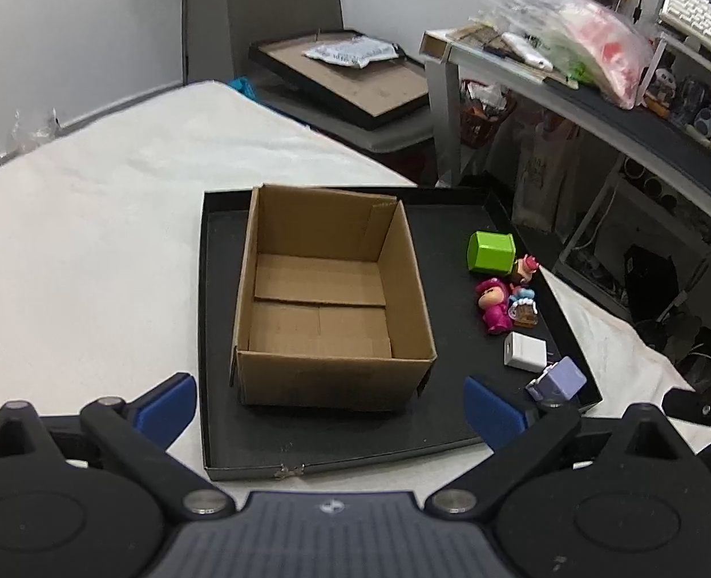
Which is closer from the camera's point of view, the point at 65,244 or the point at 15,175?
the point at 65,244

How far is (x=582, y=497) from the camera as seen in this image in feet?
0.19

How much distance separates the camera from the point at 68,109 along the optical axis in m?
1.28

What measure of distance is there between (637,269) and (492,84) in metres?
0.56

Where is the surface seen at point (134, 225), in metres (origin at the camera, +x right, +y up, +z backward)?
(-0.287, 0.081, -0.496)

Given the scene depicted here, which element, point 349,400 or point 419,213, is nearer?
point 349,400

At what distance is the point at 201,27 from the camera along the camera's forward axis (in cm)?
142.8

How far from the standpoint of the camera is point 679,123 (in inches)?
23.17

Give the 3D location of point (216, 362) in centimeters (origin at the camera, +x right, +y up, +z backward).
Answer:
(-13.4, -7.1, -39.2)

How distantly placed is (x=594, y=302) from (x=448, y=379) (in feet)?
2.16

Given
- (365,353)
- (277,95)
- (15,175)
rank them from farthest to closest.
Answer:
(277,95)
(15,175)
(365,353)

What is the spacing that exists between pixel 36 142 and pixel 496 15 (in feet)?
4.93

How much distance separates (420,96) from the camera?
34.45 inches

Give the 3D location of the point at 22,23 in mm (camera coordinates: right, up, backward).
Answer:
(-1148, 926, -908)

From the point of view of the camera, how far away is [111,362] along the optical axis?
1.202 ft

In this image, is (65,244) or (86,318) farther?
(65,244)

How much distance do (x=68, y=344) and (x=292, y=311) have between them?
245 millimetres

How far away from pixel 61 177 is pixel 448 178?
77.2 cm

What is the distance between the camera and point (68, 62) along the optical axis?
1.16m

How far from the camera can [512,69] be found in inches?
19.16

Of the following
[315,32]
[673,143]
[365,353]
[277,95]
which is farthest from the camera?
[315,32]

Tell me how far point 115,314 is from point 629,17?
1022 mm

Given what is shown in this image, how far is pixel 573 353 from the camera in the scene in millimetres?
453
